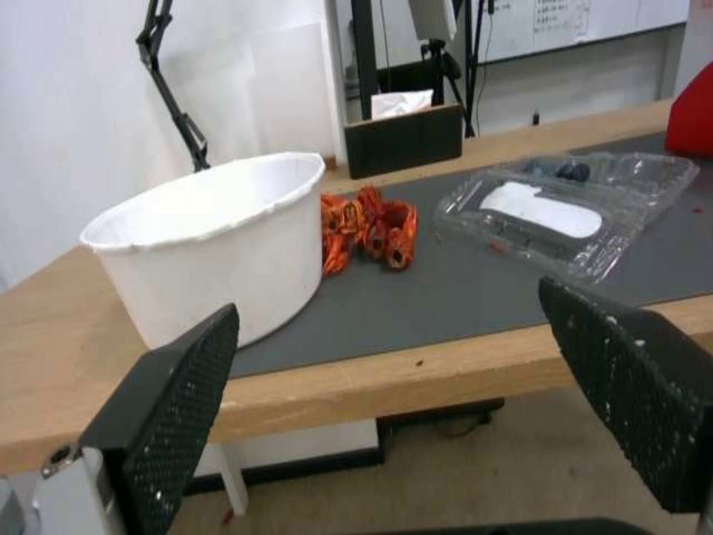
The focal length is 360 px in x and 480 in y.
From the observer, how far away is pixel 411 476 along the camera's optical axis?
1107 mm

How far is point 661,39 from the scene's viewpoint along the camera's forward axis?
9.032 ft

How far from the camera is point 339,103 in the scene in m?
0.834

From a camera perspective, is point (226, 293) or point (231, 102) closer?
point (226, 293)

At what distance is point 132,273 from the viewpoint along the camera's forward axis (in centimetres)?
27.1

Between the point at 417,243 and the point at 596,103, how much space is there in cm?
323.8

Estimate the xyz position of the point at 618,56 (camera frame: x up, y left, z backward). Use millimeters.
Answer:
(1254, -2038, -2769)

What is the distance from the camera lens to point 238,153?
87.1cm

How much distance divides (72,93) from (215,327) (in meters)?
0.981

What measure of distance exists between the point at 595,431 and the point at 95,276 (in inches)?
52.93

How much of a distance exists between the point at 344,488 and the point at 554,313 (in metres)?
1.119

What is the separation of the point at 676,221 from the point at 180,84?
2.953 ft

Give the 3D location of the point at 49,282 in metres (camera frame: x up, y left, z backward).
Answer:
(-0.012, 0.454, -0.532)

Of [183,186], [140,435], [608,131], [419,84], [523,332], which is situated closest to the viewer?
[140,435]

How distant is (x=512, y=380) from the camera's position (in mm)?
247

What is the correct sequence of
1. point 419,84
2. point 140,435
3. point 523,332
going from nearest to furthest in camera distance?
point 140,435
point 523,332
point 419,84

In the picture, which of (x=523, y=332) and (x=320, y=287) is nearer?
(x=523, y=332)

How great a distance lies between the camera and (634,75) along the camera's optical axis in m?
2.828

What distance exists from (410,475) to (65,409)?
995mm

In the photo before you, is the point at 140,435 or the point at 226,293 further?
the point at 226,293

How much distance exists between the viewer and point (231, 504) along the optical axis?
113.3 centimetres

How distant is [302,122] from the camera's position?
82.0cm

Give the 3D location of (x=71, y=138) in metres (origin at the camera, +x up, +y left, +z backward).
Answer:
(0.234, 0.665, -0.839)
